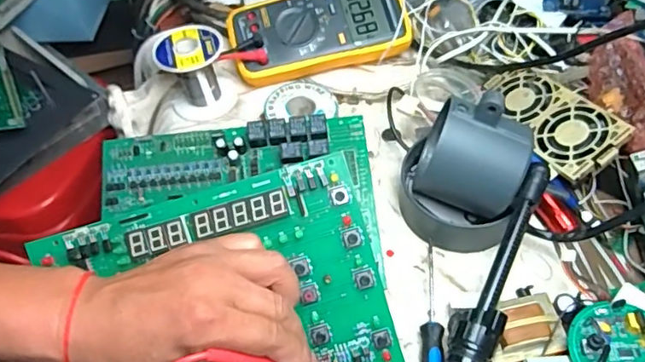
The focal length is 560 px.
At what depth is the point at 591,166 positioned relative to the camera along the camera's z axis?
0.446 meters

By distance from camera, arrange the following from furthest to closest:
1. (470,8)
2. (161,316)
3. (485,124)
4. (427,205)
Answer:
(470,8) > (427,205) > (485,124) > (161,316)

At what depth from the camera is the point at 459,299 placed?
438mm

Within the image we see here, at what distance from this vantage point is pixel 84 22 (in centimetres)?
91.3

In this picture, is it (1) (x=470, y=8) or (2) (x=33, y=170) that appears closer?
(1) (x=470, y=8)

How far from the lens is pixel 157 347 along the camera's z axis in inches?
11.50

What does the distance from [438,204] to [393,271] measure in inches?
2.63

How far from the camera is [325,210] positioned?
1.244ft

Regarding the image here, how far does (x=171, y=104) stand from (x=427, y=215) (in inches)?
11.22

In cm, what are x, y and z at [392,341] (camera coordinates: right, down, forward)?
(4.9, 11.3, 37.6)

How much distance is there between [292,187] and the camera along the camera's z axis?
37.6 cm

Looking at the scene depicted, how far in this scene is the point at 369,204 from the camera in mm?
471

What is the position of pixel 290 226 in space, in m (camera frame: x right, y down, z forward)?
(-0.021, 0.032, 0.379)

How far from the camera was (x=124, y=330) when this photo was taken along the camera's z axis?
0.984 ft

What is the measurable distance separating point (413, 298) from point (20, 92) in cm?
60.8

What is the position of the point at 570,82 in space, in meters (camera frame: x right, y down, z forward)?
(0.229, -0.089, 0.511)

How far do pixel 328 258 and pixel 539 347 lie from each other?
161 mm

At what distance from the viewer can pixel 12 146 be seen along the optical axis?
734mm

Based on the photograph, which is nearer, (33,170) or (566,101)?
(566,101)

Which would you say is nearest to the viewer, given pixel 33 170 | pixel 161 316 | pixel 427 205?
pixel 161 316

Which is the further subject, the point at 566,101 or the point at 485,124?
the point at 566,101

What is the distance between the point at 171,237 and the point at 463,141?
223 mm

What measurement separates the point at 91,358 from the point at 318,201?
0.167m
